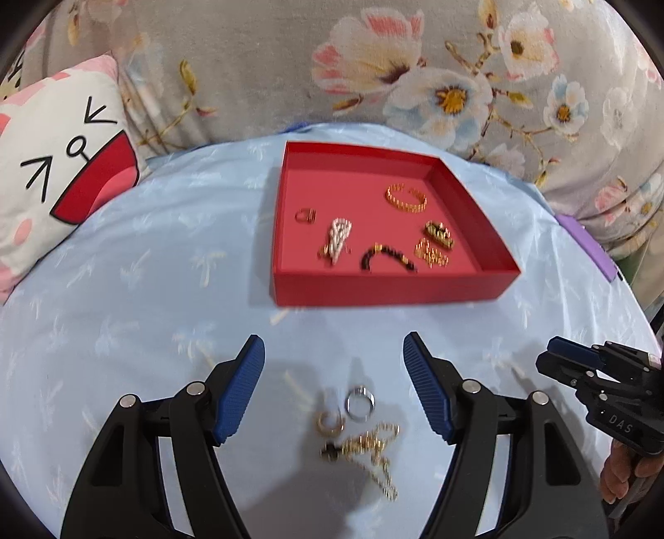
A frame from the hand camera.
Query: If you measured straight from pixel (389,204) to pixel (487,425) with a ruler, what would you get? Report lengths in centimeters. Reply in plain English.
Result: The estimated distance from pixel (487,425) to pixel (389,204) is 31.4 cm.
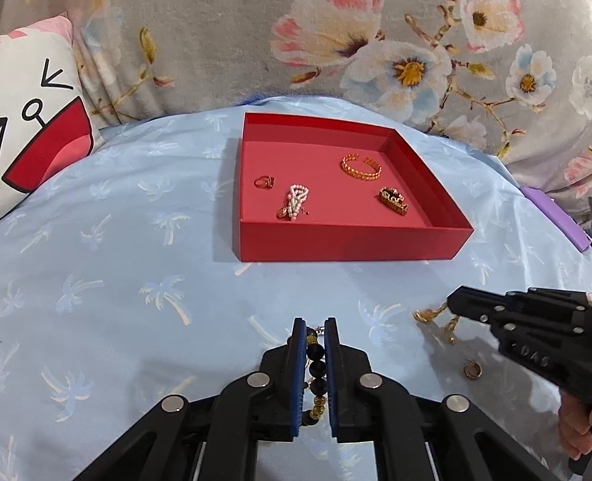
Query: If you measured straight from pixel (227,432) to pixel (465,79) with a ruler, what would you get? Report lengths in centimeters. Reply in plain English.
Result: The estimated distance from pixel (465,79) to pixel (227,432) is 64.6 cm.
